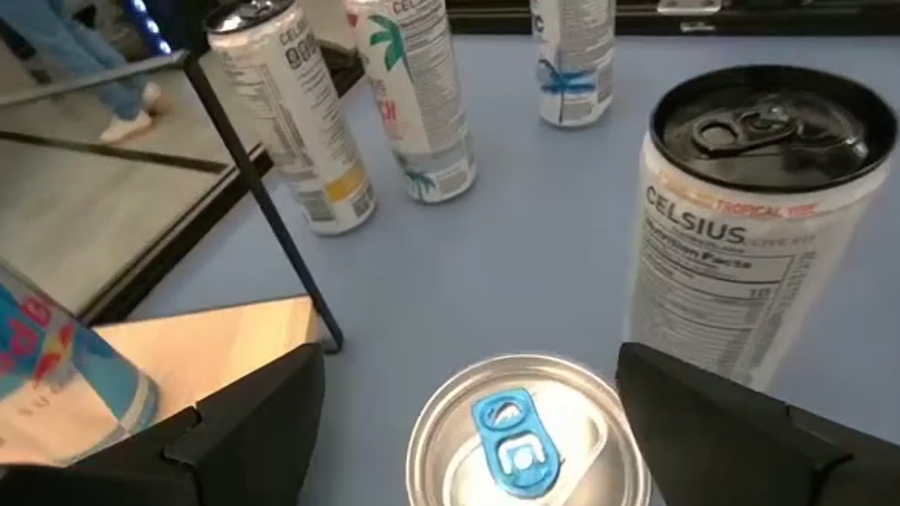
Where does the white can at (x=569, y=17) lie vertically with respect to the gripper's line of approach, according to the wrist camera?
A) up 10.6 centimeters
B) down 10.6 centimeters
A)
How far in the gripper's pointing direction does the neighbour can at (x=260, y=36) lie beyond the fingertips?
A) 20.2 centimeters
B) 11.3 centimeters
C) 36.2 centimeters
A)
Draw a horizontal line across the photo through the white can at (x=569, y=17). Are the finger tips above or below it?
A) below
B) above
A)
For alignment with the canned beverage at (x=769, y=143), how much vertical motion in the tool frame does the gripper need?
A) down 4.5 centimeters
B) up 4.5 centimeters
B)
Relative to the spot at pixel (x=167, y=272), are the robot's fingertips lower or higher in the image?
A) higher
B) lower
B)
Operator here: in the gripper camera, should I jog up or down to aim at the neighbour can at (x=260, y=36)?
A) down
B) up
B)
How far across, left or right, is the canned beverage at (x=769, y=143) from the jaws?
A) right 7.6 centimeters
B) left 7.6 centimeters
A)
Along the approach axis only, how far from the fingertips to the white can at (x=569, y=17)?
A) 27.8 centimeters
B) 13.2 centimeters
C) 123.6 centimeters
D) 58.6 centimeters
A)
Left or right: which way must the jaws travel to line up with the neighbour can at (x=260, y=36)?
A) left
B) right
A)
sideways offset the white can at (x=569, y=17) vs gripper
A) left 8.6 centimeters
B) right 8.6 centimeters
B)
